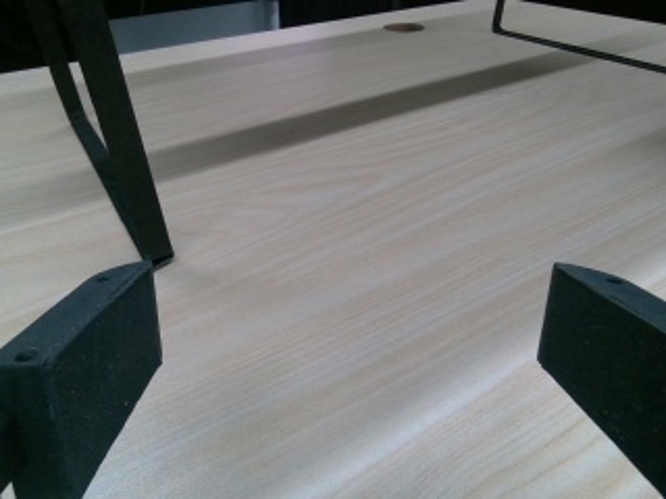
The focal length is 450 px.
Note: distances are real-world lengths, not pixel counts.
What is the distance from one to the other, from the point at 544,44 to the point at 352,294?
0.526 m

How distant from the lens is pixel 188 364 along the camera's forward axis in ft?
0.541

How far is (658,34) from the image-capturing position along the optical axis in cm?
62.2

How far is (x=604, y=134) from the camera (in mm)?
347

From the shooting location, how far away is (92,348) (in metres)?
0.071

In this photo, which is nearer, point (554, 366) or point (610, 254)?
point (554, 366)

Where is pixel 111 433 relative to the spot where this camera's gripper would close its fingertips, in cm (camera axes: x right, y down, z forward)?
(-4.3, 2.5, -3.7)

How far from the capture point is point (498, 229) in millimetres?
241

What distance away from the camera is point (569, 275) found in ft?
0.300

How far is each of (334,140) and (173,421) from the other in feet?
0.766

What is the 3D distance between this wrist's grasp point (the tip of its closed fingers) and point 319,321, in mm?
75

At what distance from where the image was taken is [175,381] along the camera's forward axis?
15.9cm

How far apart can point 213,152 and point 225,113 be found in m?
0.075

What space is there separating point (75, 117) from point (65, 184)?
0.292 feet

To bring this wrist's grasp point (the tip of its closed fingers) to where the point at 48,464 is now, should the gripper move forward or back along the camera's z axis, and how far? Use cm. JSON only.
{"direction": "back", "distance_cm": 5.1}

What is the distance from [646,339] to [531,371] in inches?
3.97

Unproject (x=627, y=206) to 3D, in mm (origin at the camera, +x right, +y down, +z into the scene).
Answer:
(166, -24, 262)

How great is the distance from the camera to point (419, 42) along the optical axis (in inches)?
22.58

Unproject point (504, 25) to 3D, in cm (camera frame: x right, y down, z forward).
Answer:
(24.8, -32.4, 66.4)

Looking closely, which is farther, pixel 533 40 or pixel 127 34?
pixel 127 34

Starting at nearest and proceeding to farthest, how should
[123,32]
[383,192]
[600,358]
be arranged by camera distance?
[600,358] → [383,192] → [123,32]

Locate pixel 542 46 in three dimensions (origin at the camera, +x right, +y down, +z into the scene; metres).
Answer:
(0.255, -0.248, 0.563)

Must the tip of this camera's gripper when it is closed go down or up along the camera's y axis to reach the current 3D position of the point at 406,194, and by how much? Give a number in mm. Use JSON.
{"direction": "up", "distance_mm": 40}

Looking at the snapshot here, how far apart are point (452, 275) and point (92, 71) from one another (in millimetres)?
167

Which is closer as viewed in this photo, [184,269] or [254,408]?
[254,408]

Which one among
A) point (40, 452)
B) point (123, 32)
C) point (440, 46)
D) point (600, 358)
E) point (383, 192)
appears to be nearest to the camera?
point (40, 452)

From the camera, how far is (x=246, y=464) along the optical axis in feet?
0.444
